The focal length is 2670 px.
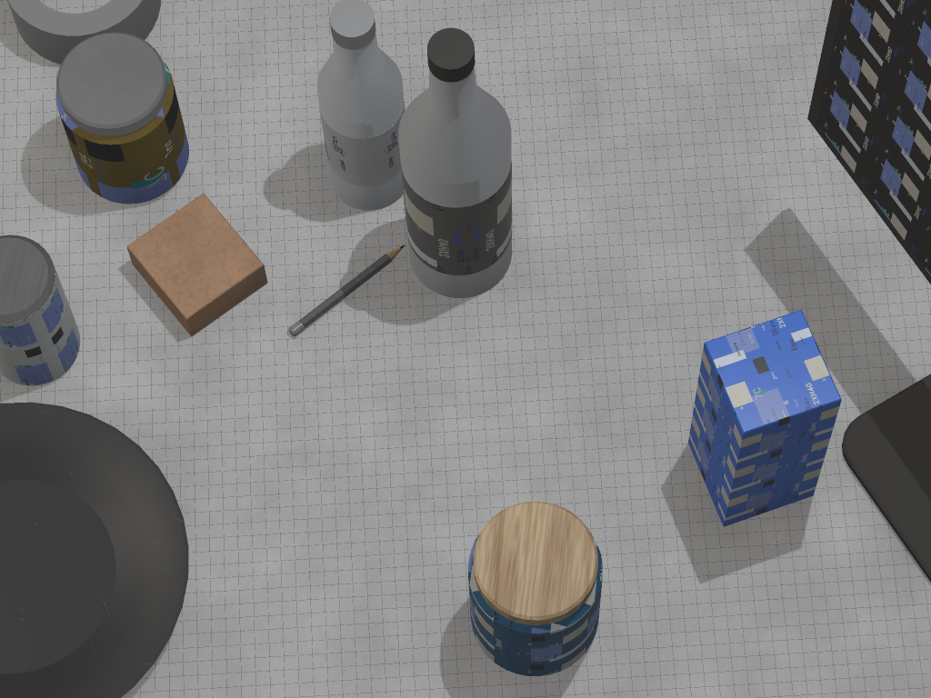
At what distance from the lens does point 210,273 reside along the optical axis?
75.79 inches

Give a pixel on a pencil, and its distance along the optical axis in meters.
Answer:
(344,292), 1.946 meters

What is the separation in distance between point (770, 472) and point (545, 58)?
405mm

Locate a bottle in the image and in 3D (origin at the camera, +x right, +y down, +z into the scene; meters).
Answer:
[456,175], at (-0.006, -0.115, 1.774)

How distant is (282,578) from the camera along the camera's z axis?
73.56 inches

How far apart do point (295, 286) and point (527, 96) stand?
0.232 meters

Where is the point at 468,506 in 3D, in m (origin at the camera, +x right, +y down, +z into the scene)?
(0.002, 0.111, 1.887)

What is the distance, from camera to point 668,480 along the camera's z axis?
6.206 ft

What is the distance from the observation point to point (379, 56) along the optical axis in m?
1.825

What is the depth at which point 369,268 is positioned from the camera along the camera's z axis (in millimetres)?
1953

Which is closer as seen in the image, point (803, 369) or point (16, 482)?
point (803, 369)

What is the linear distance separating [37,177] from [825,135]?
1.930 ft

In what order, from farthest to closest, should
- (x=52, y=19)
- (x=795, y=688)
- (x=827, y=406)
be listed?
(x=52, y=19) → (x=795, y=688) → (x=827, y=406)

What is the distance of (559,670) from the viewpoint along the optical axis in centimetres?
182.9

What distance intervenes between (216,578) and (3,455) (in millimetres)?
179

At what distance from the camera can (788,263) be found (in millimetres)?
1956

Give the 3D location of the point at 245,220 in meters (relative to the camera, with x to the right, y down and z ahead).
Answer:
(-0.163, -0.095, 1.978)

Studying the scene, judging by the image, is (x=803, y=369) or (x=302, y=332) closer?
(x=803, y=369)

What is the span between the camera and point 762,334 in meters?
1.736
